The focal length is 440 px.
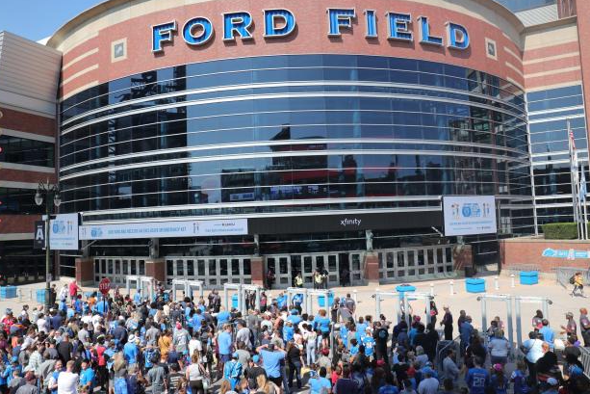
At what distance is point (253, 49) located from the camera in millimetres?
35462

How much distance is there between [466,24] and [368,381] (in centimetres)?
3938

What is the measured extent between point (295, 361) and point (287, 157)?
890 inches

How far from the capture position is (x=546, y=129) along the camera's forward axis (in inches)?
1985

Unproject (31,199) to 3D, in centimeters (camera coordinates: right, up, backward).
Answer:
(-2685, -30, -4527)

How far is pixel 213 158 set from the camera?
115ft

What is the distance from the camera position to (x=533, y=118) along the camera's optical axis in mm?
50988

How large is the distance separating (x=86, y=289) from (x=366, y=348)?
33.2 metres

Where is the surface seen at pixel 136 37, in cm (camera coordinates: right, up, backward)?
(-1375, 1384, -3848)

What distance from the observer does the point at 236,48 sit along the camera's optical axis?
1403 inches

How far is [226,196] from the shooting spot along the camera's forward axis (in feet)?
114

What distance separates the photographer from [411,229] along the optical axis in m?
37.2

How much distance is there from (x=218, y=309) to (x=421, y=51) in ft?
93.4

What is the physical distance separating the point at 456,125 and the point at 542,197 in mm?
19048

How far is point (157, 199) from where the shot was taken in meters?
36.6

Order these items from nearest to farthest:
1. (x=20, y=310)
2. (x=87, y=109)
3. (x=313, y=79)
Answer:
1. (x=20, y=310)
2. (x=313, y=79)
3. (x=87, y=109)

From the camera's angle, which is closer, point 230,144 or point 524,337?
point 524,337

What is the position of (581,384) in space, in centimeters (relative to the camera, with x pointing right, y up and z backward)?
(531, -348, -812)

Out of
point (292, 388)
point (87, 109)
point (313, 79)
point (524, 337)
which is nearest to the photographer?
point (292, 388)

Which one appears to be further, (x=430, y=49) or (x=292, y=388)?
(x=430, y=49)

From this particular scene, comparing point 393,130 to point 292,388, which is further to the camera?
point 393,130

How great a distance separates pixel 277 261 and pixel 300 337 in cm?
2092

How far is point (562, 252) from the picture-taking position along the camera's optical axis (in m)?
34.6
